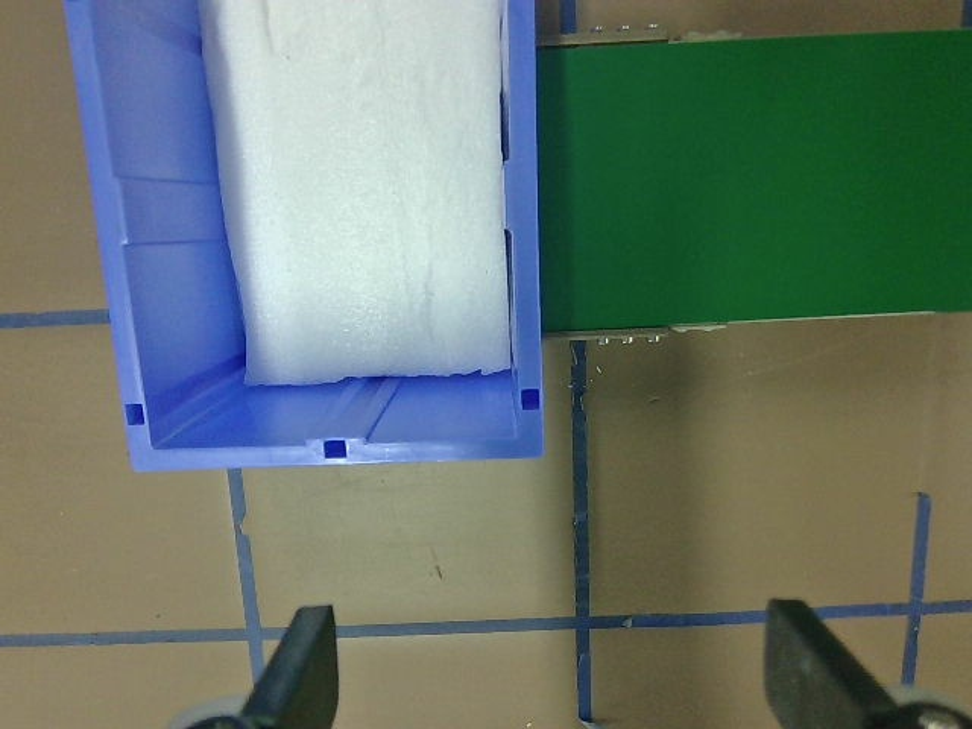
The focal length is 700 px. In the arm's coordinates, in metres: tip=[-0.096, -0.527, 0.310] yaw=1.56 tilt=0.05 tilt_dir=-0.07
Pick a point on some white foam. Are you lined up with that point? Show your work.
White foam: at (356, 110)
Where the gripper would land: (519, 426)
Offset right in the picture ~ -0.089 m
Offset up in the picture ~ 0.166 m
Picture right, in the arm's axes = (cos(yaw), sin(yaw)) = (cos(1.56), sin(1.56)) = (0.011, 1.000)
Picture up, in the arm's axes = (-sin(yaw), cos(yaw)) = (-1.000, 0.011)
Move = offset right * picture right + offset up * picture up = -0.089 * (0.011, 1.000) + 0.166 * (-1.000, 0.011) = (-0.167, -0.087) m
New position = tip + move = (-0.096, -0.527) + (-0.167, -0.087) = (-0.263, -0.614) m
Distance to move = sqrt((-0.167)**2 + (-0.087)**2) = 0.188 m
Lined up (within 0.02 m)? 0.188 >= 0.02, so no
